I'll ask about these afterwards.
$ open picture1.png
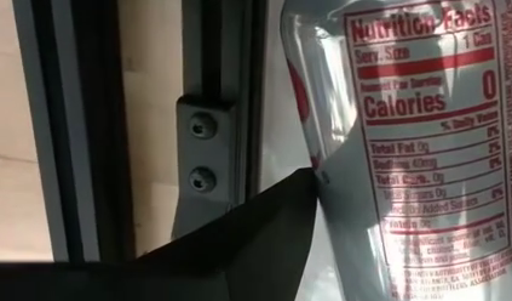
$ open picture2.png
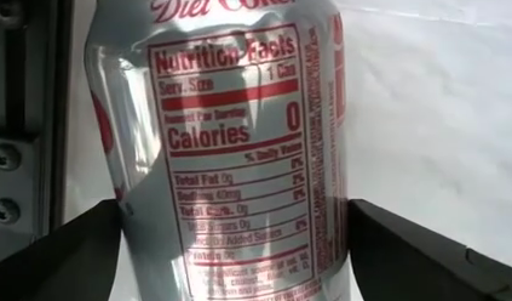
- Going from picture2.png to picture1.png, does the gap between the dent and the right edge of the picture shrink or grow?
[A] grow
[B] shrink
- [B]
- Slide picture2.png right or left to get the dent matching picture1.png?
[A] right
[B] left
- [A]
